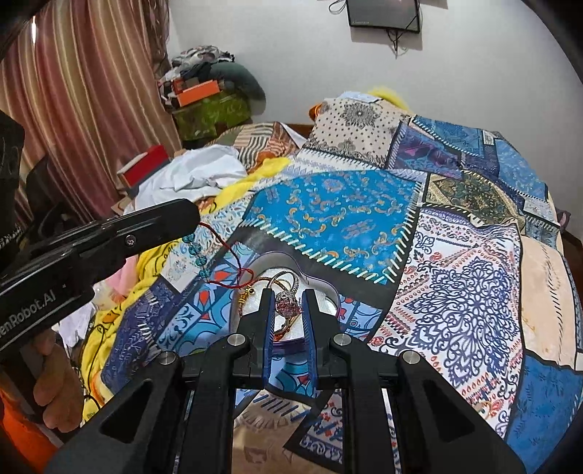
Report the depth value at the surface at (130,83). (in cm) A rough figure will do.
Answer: 106 centimeters.
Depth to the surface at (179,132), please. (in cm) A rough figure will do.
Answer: 148 centimeters.
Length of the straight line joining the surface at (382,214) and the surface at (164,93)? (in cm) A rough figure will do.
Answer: 178 centimeters.
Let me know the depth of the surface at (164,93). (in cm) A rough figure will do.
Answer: 125 centimeters.
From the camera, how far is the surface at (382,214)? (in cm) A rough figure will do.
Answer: 28 centimeters.
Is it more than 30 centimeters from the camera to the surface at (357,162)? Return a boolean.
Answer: True
